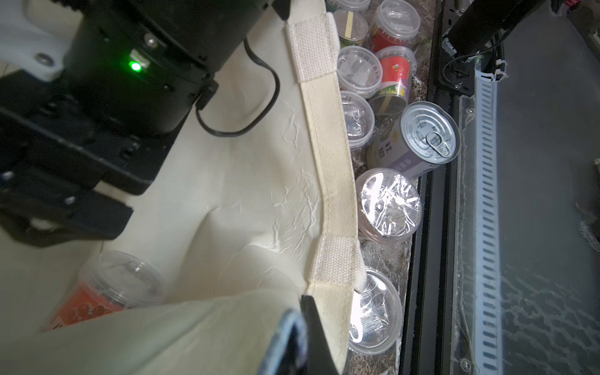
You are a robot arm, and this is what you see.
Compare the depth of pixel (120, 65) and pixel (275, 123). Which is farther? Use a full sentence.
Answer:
In this photo, of pixel (120, 65) and pixel (275, 123), the more distant one is pixel (275, 123).
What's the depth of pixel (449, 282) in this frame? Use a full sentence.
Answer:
In this image, the depth of pixel (449, 282) is roughly 27.7cm.
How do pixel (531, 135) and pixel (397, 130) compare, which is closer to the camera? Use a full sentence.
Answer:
Comparing pixel (531, 135) and pixel (397, 130), the smaller distance from the camera belongs to pixel (397, 130).
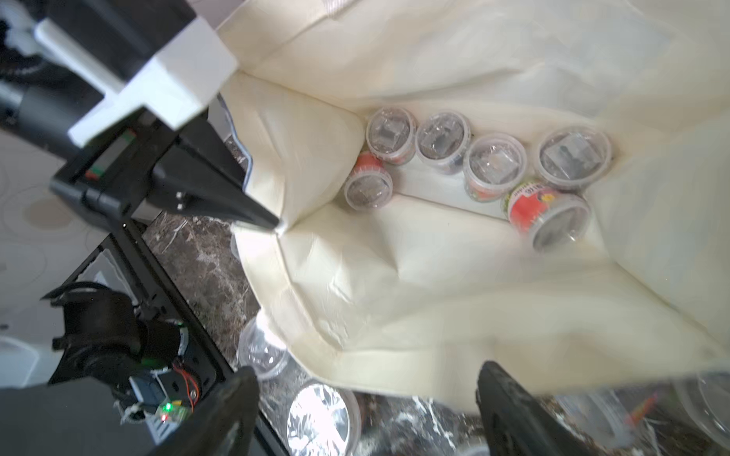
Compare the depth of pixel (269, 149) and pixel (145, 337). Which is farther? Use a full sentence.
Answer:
In this photo, of pixel (269, 149) and pixel (145, 337), the more distant one is pixel (145, 337).
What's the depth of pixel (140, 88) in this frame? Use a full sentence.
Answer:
In this image, the depth of pixel (140, 88) is roughly 10.3cm.
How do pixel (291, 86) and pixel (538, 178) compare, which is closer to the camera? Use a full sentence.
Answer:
Comparing pixel (291, 86) and pixel (538, 178), the smaller distance from the camera belongs to pixel (291, 86).
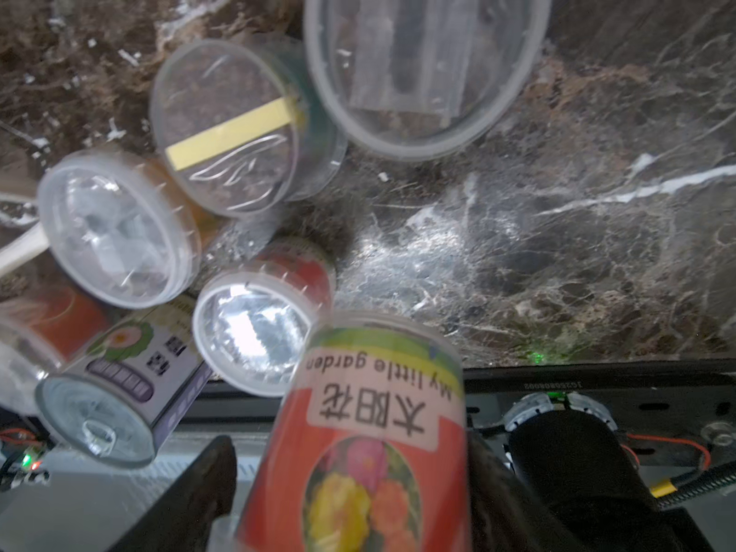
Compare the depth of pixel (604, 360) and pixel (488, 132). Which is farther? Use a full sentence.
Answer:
In this photo, of pixel (604, 360) and pixel (488, 132), the more distant one is pixel (604, 360).
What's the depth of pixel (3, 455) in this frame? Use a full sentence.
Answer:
In this image, the depth of pixel (3, 455) is roughly 34.7cm.
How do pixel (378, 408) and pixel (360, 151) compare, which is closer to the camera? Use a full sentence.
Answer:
Comparing pixel (378, 408) and pixel (360, 151), the smaller distance from the camera belongs to pixel (378, 408).
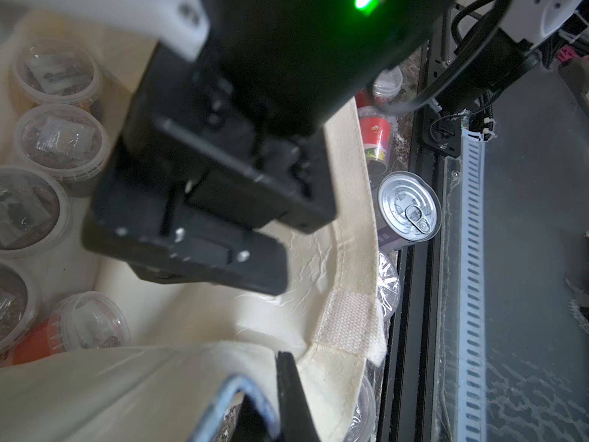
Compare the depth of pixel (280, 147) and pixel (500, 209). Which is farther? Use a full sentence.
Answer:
In this photo, of pixel (280, 147) and pixel (500, 209), the more distant one is pixel (500, 209).
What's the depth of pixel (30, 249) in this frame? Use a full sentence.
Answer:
In this image, the depth of pixel (30, 249) is roughly 17.9cm.
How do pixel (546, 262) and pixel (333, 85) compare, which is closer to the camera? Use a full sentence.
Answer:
Comparing pixel (546, 262) and pixel (333, 85), the smaller distance from the camera belongs to pixel (333, 85).
